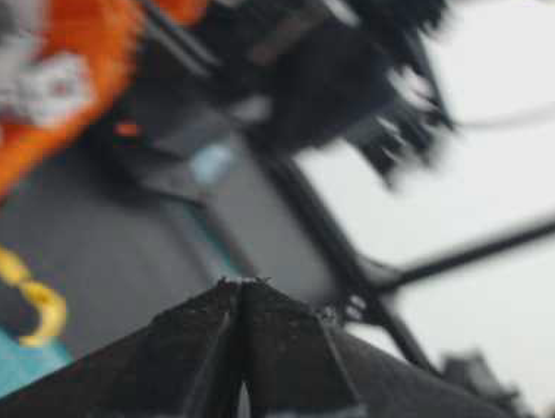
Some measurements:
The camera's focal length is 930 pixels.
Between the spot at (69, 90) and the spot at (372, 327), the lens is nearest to the spot at (69, 90).
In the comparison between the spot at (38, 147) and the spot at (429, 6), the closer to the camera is the spot at (38, 147).
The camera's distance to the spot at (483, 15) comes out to 139.3 cm.
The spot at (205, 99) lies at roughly 73.4 cm from the camera.
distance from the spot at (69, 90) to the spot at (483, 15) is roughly 113.3 cm
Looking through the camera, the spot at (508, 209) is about 167.3 cm away.
